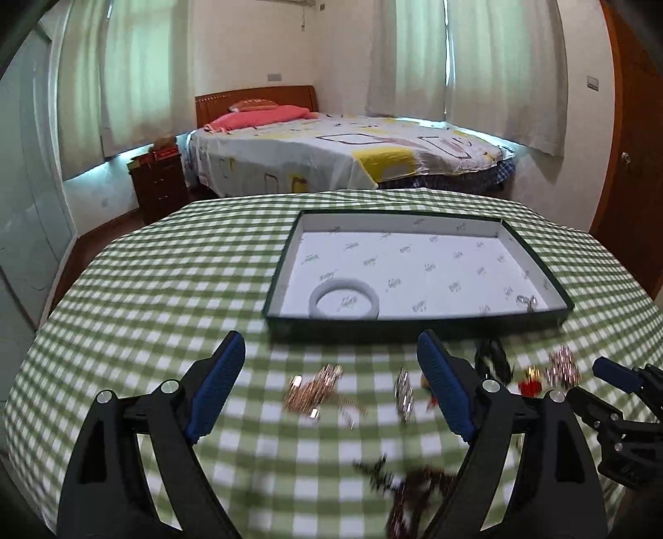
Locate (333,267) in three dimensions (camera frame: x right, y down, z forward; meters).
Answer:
(0.001, 0.000, 0.302)

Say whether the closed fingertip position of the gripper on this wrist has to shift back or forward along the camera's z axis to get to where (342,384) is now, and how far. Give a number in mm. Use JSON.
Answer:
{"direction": "forward", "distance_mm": 52}

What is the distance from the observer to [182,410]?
60mm

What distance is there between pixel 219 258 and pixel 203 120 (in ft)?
7.236

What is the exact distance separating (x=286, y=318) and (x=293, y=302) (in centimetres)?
6.1

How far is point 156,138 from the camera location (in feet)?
5.152

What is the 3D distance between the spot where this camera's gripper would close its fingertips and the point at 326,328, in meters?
0.070

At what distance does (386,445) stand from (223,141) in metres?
1.436

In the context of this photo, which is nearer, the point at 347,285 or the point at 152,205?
the point at 347,285

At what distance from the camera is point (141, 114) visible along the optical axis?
4.533ft

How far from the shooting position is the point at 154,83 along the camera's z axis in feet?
4.311

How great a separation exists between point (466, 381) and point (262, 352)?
0.575ft

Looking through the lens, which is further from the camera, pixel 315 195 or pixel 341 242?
pixel 315 195

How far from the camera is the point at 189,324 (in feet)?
0.756

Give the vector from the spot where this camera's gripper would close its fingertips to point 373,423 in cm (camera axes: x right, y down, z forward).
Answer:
(2.9, 7.5, 2.4)

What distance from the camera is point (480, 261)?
30.6cm

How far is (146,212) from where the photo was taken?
1602 mm

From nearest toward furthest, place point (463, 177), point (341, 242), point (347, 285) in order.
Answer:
point (347, 285) → point (341, 242) → point (463, 177)

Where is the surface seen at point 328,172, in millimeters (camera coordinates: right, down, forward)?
(-10, -241, 619)

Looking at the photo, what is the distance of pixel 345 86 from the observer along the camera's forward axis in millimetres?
2080

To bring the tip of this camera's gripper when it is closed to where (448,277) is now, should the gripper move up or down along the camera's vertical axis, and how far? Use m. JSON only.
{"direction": "up", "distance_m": 0.023}

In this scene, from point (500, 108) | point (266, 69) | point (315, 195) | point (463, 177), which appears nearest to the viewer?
point (315, 195)

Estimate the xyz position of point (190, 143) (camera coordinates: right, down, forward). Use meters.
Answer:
(-1.163, -1.022, 1.690)

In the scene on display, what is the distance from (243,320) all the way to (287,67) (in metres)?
2.890

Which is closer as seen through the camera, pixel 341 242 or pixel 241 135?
pixel 341 242

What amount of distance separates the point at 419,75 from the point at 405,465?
209.6 centimetres

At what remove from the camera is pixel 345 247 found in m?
0.337
